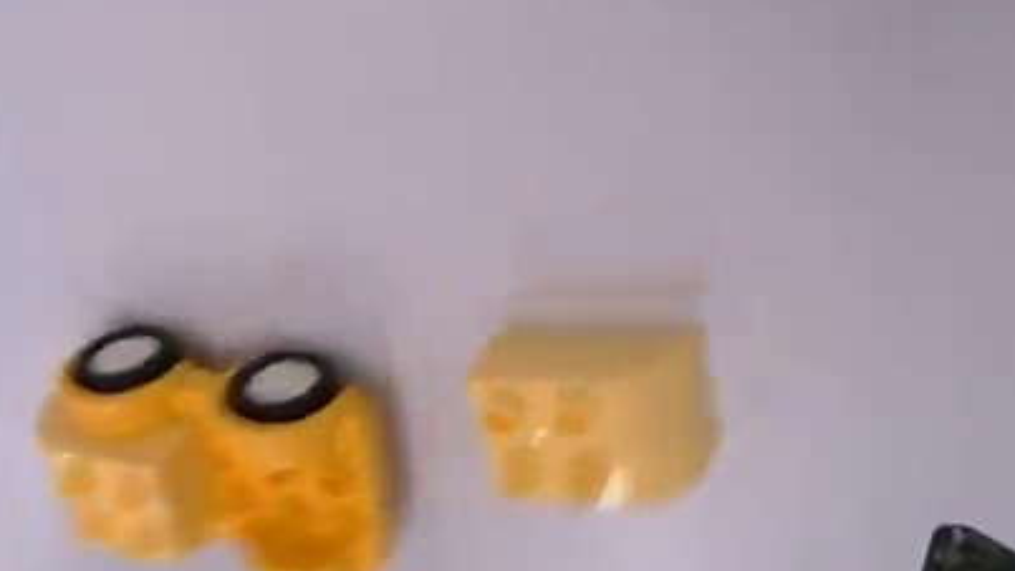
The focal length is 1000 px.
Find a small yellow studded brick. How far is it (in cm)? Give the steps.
Position in the image: (597, 415)
Edge pixels: (480, 416), (713, 416)
Size in the image = 713 − 480 = 233 px
Physical size ≈ 5.0 cm
Distance from the camera = focal length × physical size / size in the image = 1000 × 5.0 / 233 = 21.5 cm
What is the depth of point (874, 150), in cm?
17.7
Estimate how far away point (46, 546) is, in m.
0.34
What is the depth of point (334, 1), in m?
0.20
